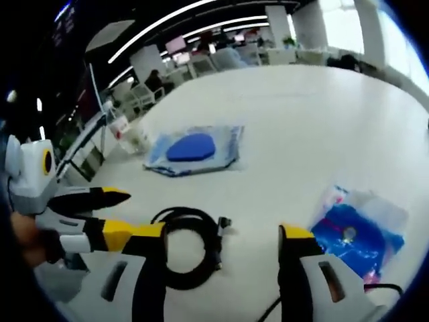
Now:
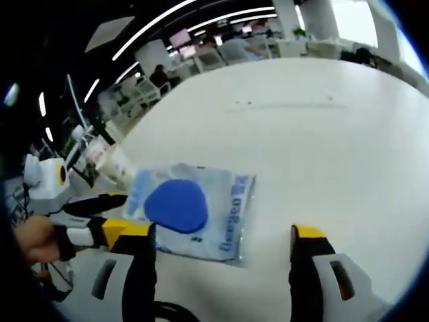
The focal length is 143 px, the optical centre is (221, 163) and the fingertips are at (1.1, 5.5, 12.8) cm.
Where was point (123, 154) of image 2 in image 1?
[146, 125]
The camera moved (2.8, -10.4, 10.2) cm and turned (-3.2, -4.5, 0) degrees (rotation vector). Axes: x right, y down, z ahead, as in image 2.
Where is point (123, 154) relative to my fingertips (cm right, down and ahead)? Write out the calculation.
Match in image 1: (146, 125)
Lens distortion: too large to triangulate
Depth by eye ≈ 24.0 cm
Right of the camera ≈ -20.1 cm
Down from the camera ≈ -1.8 cm
From the fingertips = (right, down, depth) - fingertips = (-20.1, -1.8, 24.0) - (1.1, 5.5, 12.8) = (-21.2, -7.3, 11.2) cm
Would closing now pinch that exact spot? no
